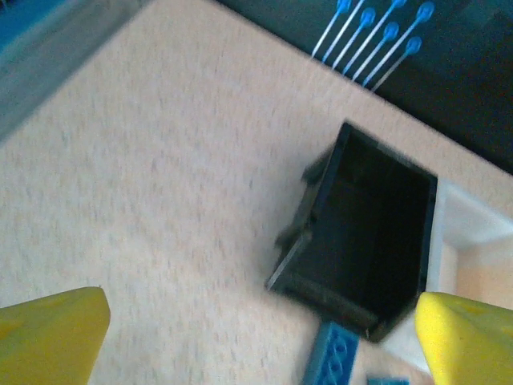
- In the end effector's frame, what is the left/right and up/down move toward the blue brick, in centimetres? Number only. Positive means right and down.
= 6.5, 18.2
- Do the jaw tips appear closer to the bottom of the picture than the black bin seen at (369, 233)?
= yes
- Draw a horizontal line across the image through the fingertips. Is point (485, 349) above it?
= no
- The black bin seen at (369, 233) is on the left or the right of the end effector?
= right
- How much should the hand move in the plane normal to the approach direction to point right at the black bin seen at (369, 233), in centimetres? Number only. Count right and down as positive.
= 12.6, 13.6
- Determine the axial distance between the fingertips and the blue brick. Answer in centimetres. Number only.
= 11.2
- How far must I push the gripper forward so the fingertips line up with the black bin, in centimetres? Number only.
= 23.8
